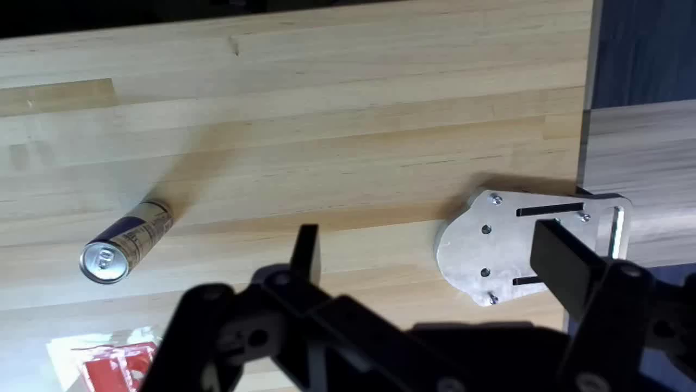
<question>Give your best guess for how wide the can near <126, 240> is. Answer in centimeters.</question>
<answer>About 5.5 centimeters</answer>
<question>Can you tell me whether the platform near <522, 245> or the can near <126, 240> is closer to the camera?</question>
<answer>The can</answer>
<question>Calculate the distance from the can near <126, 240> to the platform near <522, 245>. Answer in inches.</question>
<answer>About 20.3 inches</answer>
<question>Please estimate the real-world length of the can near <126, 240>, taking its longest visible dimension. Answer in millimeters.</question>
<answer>About 136 millimeters</answer>
